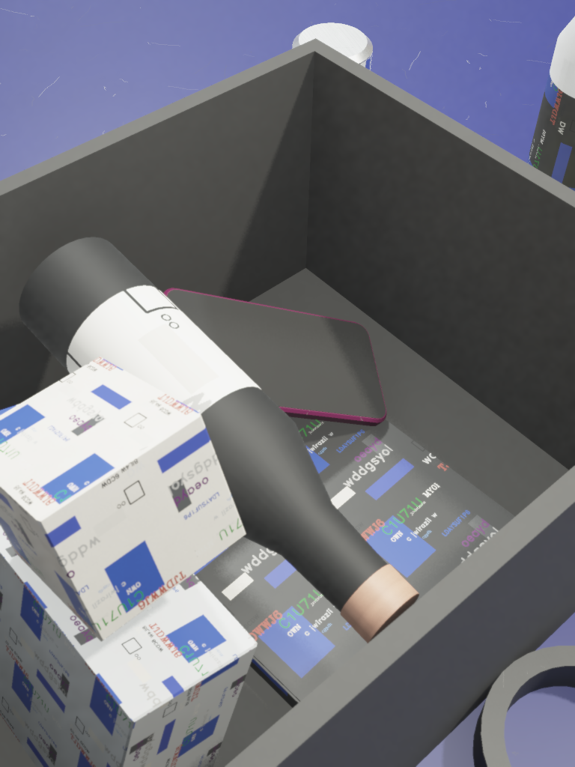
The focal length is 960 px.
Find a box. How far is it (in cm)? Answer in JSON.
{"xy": [111, 493], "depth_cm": 31.9}
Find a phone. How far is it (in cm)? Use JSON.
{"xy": [294, 356], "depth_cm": 54.3}
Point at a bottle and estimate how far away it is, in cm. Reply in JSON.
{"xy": [239, 419], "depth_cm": 41.4}
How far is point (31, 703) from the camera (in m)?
0.412
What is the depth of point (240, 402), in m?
0.420
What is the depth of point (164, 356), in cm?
42.9
